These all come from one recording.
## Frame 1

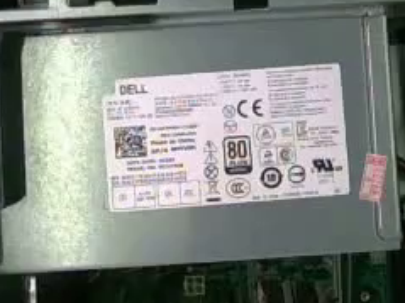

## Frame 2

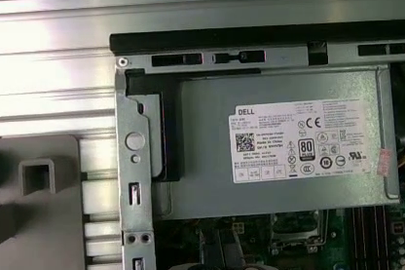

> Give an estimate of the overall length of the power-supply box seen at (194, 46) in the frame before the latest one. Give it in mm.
The overall length of the power-supply box seen at (194, 46) in the frame before the latest one works out to 117 mm.
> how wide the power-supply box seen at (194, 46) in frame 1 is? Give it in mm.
From the image, the width of the power-supply box seen at (194, 46) in frame 1 is estimated at 76 mm.
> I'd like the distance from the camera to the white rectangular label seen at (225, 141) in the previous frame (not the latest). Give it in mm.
The estimated depth of the white rectangular label seen at (225, 141) in the previous frame (not the latest) from the camera is 216 mm.
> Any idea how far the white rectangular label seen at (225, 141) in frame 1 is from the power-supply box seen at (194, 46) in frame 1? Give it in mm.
The straight-line distance between the white rectangular label seen at (225, 141) in frame 1 and the power-supply box seen at (194, 46) in frame 1 is 32 mm.
